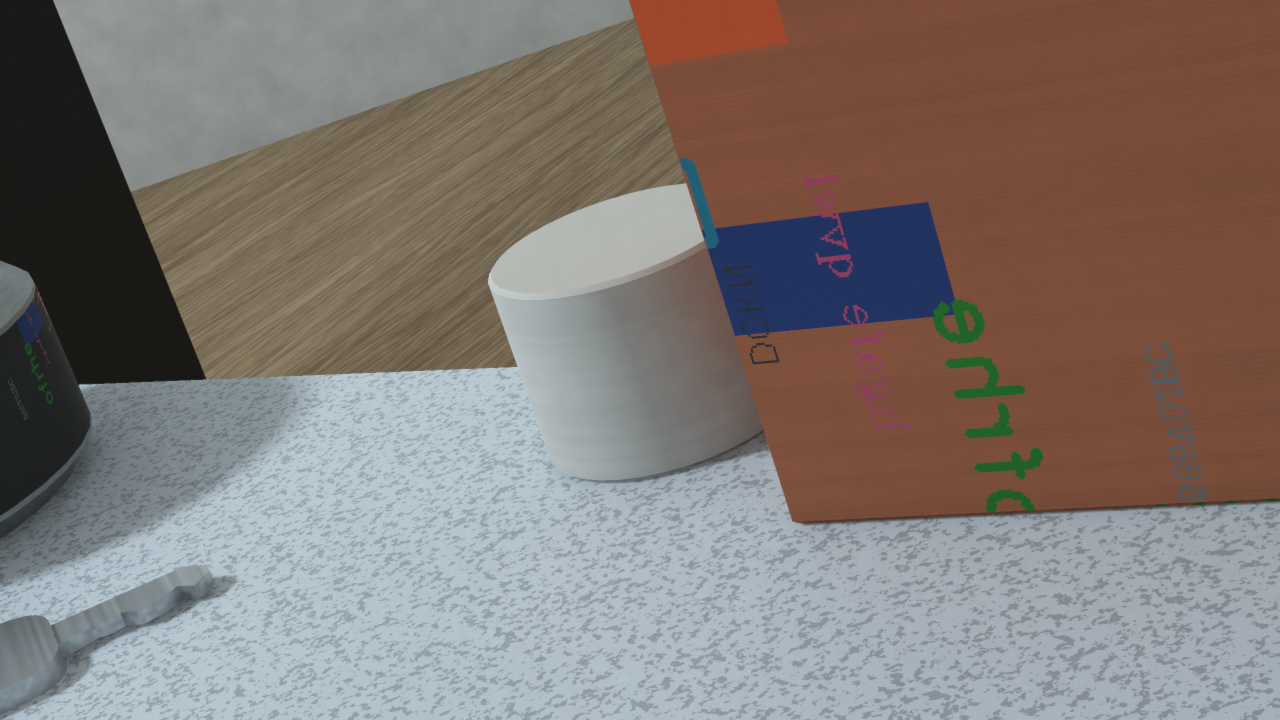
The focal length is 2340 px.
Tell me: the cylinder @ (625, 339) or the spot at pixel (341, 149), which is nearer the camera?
The cylinder @ (625, 339)
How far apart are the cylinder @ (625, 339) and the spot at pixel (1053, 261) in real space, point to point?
2.9 inches
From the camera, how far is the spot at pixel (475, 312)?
104.7 inches
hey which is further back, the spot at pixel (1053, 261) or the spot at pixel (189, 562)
The spot at pixel (189, 562)
